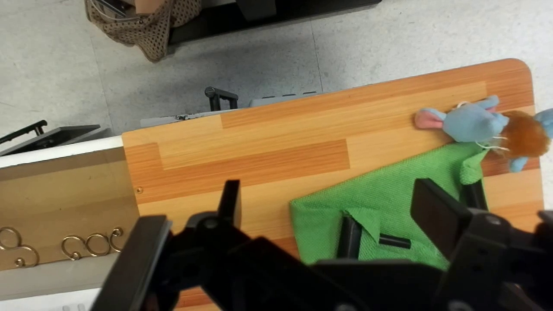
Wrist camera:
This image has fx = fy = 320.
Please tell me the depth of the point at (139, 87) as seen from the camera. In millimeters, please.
About 886 mm.
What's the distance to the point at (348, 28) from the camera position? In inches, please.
Estimated at 32.9 in.
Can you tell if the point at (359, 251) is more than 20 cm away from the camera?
yes
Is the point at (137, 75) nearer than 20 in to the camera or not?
no
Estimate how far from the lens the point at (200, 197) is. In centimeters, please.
Close to 33.6 cm.
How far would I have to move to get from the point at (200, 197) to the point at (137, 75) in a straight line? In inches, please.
Estimated: 26.8 in.
